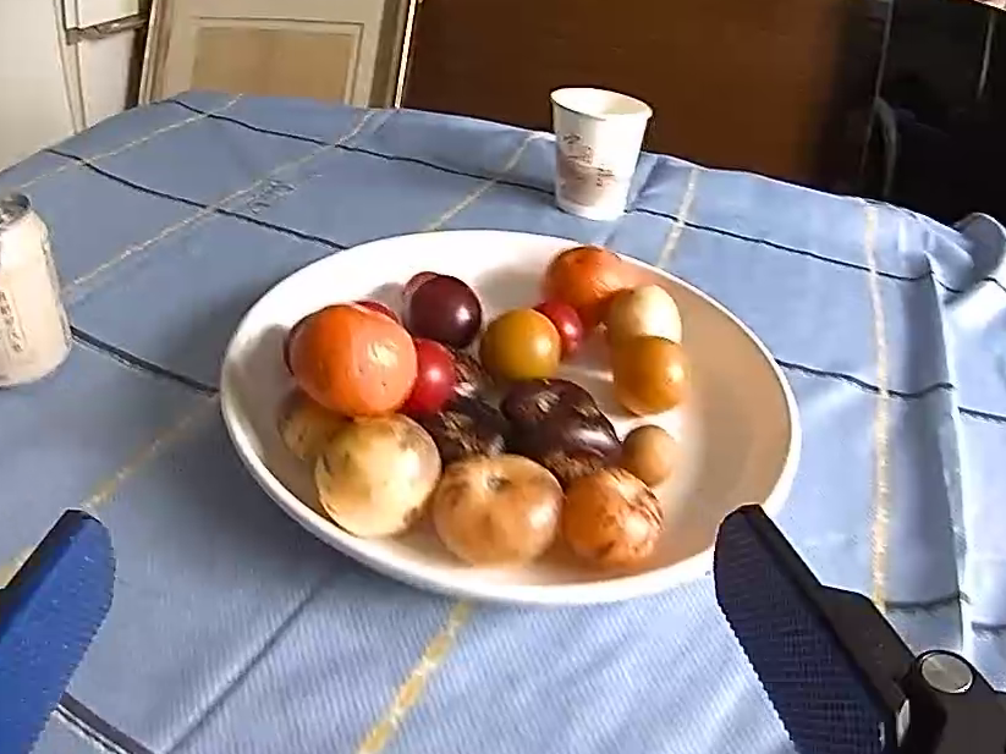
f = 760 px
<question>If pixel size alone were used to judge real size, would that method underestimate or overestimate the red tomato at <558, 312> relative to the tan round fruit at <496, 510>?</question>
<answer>underestimate</answer>
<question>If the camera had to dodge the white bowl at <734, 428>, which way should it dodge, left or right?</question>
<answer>left</answer>
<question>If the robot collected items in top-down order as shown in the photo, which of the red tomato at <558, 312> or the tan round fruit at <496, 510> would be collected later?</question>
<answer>the tan round fruit</answer>
